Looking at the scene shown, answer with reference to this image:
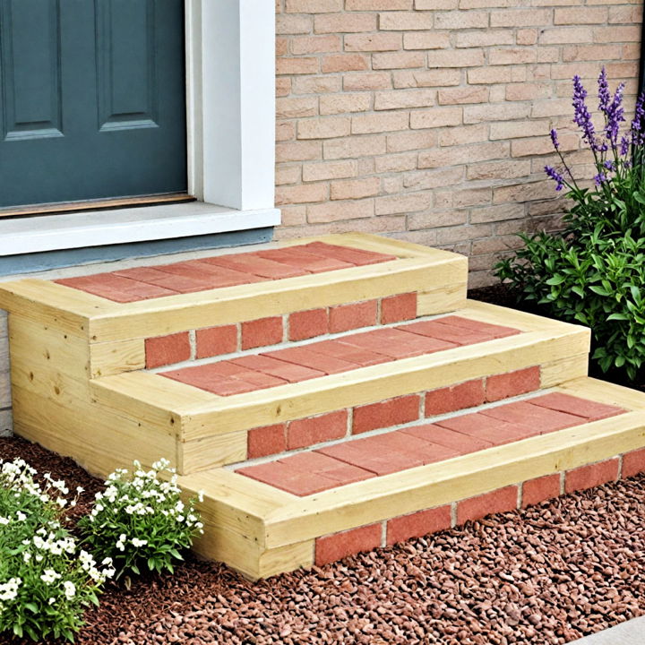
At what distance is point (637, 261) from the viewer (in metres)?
8.43

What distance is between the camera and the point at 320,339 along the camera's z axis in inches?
295

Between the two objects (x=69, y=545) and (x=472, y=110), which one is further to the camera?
(x=472, y=110)

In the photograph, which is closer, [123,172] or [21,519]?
[21,519]

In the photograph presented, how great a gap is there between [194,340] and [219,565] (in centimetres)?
132

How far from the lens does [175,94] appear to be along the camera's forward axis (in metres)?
8.43

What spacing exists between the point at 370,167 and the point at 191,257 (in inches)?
49.6

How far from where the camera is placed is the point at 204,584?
5.69 m

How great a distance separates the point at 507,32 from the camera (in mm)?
9497

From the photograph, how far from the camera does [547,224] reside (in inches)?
400

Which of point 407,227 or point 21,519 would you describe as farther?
point 407,227

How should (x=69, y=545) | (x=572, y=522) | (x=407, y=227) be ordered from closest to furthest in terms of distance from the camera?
(x=69, y=545)
(x=572, y=522)
(x=407, y=227)

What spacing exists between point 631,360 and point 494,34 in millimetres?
1960

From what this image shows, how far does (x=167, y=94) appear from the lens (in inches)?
330

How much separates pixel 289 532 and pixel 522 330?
2409mm

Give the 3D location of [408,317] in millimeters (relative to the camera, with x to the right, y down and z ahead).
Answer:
(346, -20, 7975)

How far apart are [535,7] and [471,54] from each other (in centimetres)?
53

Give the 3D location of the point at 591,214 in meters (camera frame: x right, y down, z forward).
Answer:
(1.24, -0.50, 9.19)

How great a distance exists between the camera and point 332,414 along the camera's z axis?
21.7 feet

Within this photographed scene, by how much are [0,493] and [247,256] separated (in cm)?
247

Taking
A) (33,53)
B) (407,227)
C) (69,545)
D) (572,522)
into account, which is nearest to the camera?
(69,545)

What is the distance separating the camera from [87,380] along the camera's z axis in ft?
21.9

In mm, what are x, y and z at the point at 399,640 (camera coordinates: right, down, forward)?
(204, 837, 5236)
